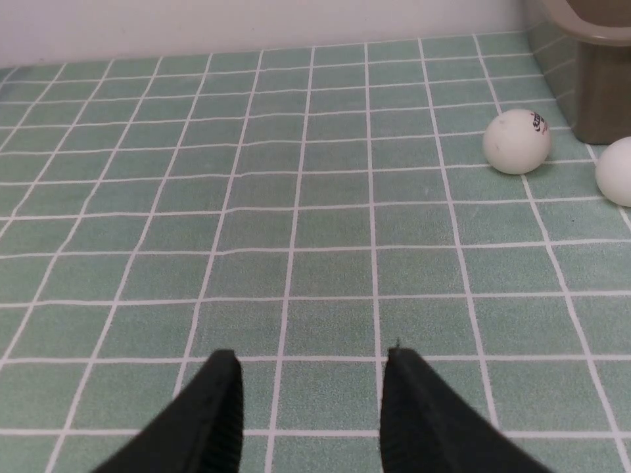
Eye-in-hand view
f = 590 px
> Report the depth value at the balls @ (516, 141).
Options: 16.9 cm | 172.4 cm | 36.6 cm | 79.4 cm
36.6 cm
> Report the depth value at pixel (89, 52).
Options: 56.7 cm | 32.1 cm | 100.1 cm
56.7 cm
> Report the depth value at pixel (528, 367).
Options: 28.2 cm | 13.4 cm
28.2 cm
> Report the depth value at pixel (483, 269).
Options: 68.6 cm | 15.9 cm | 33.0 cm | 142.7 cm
33.0 cm
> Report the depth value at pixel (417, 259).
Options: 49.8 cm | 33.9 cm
33.9 cm
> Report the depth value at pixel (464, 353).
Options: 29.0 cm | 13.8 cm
29.0 cm
